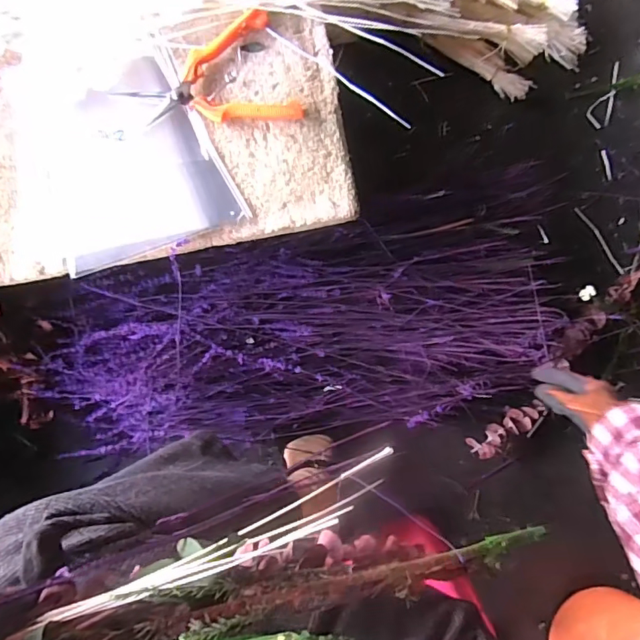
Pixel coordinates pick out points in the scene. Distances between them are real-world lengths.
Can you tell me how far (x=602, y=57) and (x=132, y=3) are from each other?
740 millimetres

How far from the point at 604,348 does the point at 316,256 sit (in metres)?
0.507

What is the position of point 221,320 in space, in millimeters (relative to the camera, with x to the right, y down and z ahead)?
(-119, 0, 573)

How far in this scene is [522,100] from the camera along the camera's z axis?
0.783 meters

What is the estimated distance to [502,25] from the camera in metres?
0.712

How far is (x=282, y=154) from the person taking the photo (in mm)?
509

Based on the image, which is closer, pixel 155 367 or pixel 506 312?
pixel 155 367

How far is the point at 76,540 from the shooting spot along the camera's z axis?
1.106ft

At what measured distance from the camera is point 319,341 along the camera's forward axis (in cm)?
63.6

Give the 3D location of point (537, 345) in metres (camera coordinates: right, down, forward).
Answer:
(0.286, 0.033, 0.628)

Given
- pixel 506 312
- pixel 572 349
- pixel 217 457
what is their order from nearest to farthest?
pixel 217 457
pixel 506 312
pixel 572 349

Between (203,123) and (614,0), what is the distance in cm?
76.6

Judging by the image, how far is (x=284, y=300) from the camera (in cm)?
59.8

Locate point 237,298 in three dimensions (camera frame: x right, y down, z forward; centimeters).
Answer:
(-10.3, -2.6, 59.5)

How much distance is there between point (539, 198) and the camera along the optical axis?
680 millimetres

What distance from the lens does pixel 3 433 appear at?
2.273 feet

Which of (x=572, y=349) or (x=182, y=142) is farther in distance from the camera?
(x=572, y=349)

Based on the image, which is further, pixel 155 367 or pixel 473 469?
pixel 473 469

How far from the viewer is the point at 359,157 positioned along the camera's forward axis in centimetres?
78.9

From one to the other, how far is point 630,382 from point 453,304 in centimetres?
34.8

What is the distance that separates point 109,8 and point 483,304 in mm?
546

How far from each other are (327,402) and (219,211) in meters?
0.307

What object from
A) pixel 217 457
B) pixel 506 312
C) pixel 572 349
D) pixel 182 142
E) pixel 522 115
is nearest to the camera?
pixel 182 142
